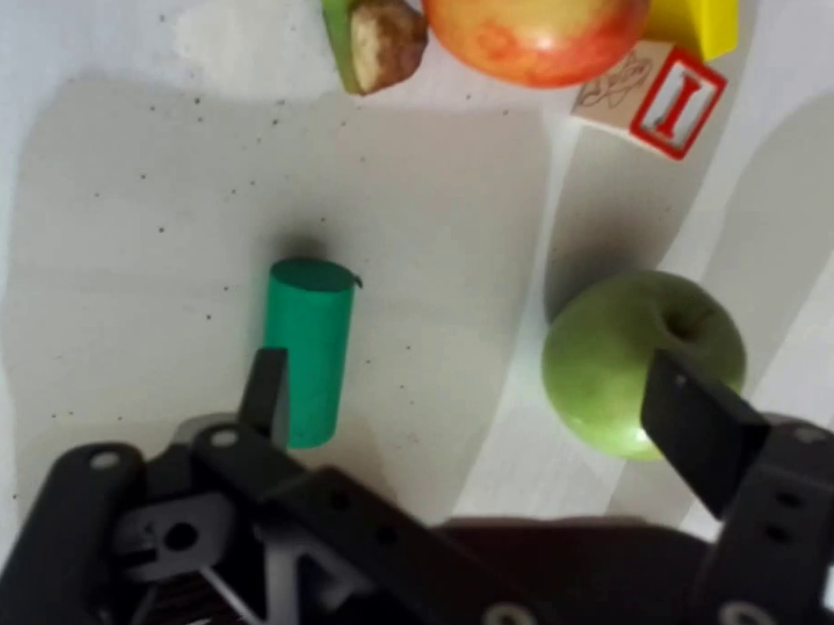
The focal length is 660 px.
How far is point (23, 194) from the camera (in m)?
0.192
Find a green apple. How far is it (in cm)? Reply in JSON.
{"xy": [596, 369], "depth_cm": 23.0}
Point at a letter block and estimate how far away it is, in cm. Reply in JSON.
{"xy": [652, 98], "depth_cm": 21.6}
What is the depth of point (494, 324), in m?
0.272
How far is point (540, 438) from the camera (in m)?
0.311
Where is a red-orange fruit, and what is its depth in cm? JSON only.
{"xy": [538, 25], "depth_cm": 16.0}
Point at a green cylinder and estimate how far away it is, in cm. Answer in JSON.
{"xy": [312, 332], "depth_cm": 21.5}
